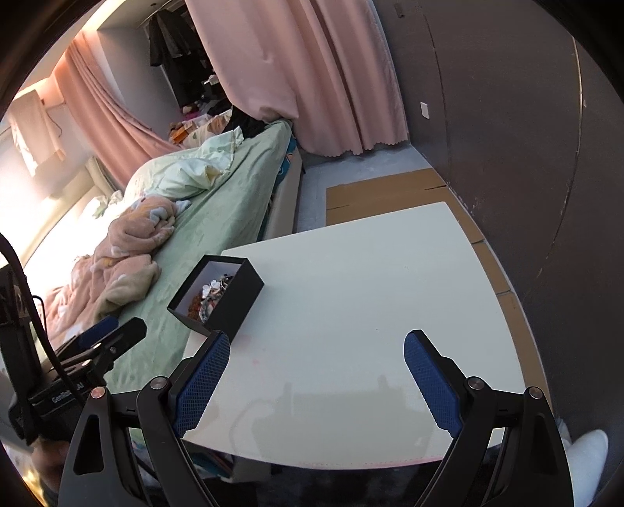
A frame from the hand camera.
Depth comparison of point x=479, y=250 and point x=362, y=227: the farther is point x=479, y=250.
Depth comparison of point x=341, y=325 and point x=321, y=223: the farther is point x=321, y=223.
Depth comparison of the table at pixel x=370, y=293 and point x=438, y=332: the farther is the table at pixel x=370, y=293.
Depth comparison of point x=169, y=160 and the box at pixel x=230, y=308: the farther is point x=169, y=160.
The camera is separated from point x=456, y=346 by 209 millimeters.
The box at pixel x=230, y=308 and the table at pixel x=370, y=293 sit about 185 millimeters from each other.
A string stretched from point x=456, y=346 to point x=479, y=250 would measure 750 millimeters.
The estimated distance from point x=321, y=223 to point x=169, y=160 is 1184 millimeters.
